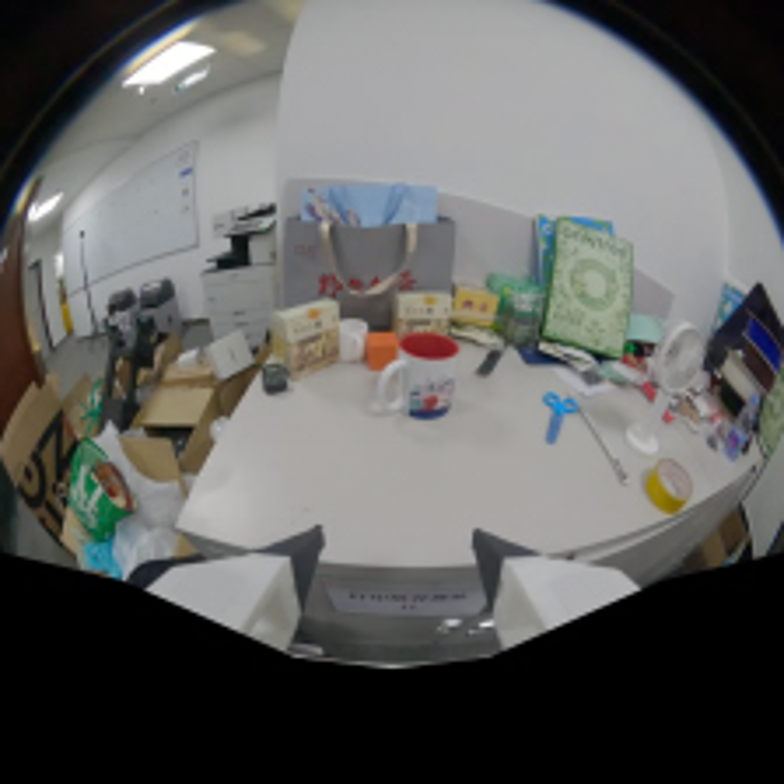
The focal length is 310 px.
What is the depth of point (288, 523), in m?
0.276
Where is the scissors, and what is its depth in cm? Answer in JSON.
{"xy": [558, 407], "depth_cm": 43.5}
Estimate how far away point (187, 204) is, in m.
2.084
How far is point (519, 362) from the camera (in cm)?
56.4
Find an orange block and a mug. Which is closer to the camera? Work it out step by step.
Orange block: at (379, 348), depth ~ 50.1 cm
Mug: at (425, 365), depth ~ 37.0 cm
Comparison: 37.0 < 50.1
Closer to the camera: mug
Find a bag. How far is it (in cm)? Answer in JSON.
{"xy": [362, 267], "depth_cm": 51.4}
